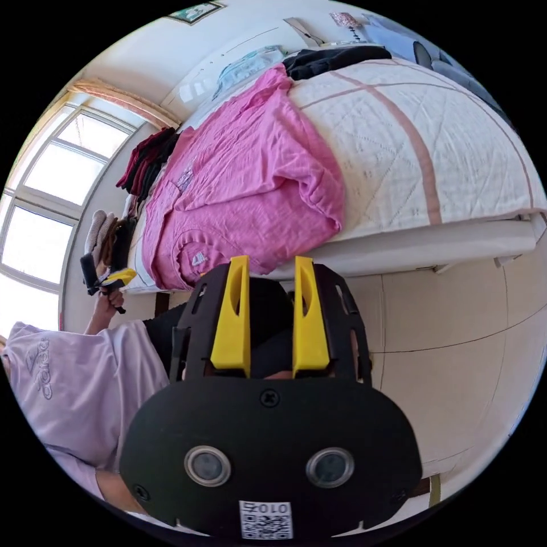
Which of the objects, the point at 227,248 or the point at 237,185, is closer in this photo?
the point at 237,185

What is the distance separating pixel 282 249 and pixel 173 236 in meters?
0.24

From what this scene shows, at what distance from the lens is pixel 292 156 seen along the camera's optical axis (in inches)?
4.26

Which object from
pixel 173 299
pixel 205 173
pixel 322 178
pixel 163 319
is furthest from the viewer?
pixel 173 299

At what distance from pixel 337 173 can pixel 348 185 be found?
1.4 cm

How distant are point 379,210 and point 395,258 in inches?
3.50

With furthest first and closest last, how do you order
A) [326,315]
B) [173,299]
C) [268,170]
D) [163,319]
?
[173,299], [163,319], [268,170], [326,315]

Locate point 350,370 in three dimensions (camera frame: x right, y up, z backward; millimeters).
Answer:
(32, -39, -56)

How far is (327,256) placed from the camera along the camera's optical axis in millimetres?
198

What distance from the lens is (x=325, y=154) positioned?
0.11 meters

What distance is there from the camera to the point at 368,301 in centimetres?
59.1

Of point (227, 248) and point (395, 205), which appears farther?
point (227, 248)

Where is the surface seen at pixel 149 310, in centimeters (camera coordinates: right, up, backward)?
(-130.9, -33.9, -134.2)

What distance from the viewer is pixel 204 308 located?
0.257ft

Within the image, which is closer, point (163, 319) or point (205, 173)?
point (205, 173)

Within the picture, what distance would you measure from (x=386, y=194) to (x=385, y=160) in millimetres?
29

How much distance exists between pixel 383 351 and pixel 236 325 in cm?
69.2

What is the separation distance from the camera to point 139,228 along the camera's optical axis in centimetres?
53.4

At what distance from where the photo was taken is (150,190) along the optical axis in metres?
0.58

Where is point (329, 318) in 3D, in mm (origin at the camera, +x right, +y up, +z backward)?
(28, -20, -75)

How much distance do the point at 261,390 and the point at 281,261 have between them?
160 mm

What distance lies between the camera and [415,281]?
0.50m

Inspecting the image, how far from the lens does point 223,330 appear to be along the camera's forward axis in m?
0.07
